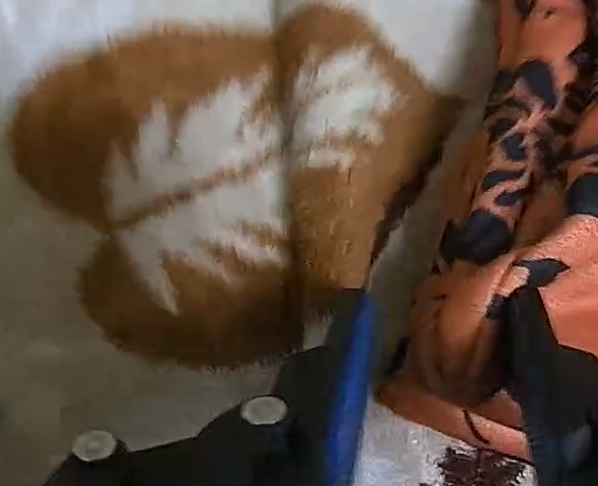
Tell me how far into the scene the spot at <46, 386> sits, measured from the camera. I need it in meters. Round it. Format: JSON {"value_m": 0.13}
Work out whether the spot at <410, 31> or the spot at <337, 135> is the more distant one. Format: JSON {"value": "spot at <410, 31>"}
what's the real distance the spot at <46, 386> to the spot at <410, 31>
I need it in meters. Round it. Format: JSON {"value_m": 0.16}
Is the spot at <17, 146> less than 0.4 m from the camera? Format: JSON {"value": true}
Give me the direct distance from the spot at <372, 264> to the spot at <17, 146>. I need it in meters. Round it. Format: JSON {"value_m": 0.11}
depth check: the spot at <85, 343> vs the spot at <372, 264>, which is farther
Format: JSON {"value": "spot at <372, 264>"}
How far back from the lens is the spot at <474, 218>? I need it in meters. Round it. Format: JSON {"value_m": 0.14}
